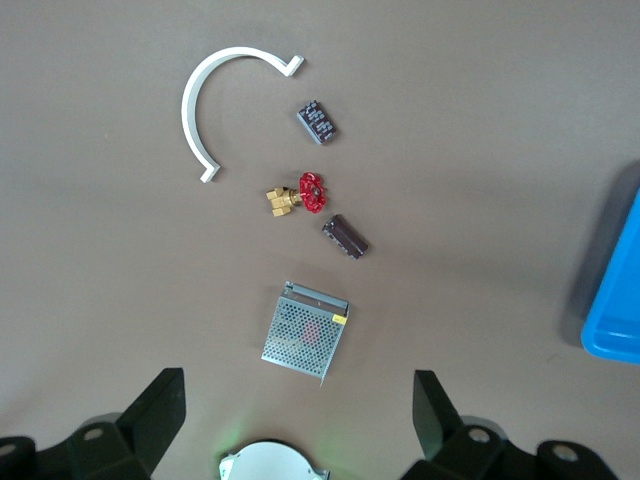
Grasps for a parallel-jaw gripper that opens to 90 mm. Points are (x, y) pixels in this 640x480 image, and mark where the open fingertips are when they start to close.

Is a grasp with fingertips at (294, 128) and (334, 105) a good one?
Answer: Yes

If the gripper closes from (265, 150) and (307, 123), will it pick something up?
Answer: No

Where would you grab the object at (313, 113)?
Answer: [[302, 134], [333, 110]]

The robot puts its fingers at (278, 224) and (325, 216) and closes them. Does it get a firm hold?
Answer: No

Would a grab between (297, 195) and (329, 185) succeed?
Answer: Yes

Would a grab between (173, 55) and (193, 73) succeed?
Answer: No

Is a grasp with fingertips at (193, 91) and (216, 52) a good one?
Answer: No

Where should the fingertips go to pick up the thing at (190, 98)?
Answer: [[191, 66], [211, 84]]

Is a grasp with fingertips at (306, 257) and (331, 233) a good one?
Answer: No

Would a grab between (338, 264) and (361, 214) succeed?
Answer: Yes

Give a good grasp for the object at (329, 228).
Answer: [[334, 246], [357, 223]]

